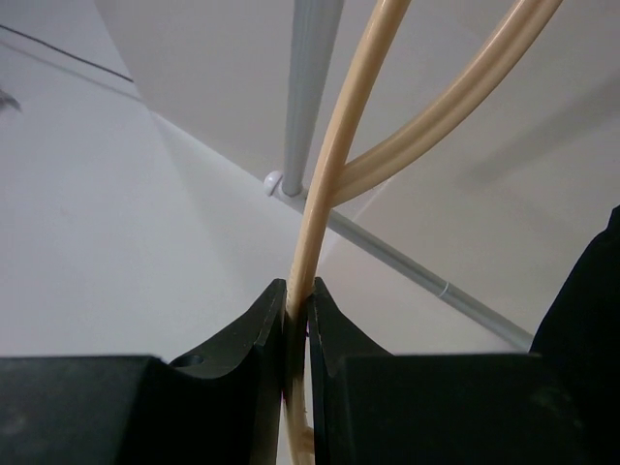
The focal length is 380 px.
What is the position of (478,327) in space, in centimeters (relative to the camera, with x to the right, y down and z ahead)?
(43.5, 24.2, 99.7)

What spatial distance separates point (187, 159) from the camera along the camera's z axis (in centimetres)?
101.0

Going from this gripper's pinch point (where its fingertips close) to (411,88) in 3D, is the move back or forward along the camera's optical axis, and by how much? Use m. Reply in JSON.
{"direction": "forward", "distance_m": 0.262}

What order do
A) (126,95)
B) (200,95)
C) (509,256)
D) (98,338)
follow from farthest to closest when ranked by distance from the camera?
(126,95)
(98,338)
(200,95)
(509,256)

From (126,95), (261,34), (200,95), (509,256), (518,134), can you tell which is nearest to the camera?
(518,134)

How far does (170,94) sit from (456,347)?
0.92 meters

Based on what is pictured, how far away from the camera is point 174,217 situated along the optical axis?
978 mm

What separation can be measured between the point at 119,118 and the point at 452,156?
90.9cm

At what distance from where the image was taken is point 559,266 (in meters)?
0.53

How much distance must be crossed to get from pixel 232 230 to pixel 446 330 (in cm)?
60.9

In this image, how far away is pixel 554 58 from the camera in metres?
0.29

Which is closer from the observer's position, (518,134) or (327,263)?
(518,134)

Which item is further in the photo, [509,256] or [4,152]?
[4,152]

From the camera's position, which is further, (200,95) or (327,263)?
(327,263)

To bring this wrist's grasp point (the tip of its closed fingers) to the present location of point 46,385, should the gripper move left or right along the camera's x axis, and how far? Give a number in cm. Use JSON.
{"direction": "left", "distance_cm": 1.7}

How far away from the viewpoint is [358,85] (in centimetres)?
9.5

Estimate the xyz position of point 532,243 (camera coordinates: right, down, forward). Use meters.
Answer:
(0.299, 0.011, 0.515)

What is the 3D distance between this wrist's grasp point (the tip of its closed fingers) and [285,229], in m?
0.85

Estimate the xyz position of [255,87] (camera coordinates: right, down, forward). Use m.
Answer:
(-0.092, -0.241, 0.622)

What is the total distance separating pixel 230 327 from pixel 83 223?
3.342ft

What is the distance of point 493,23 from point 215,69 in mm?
477

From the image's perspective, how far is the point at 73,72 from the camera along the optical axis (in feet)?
3.37

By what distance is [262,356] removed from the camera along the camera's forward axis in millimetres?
77

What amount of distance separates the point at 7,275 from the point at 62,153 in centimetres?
32.8

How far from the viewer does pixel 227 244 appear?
978mm

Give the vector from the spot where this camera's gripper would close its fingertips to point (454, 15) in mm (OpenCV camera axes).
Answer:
(120, -196, 156)

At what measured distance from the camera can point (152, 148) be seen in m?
1.01
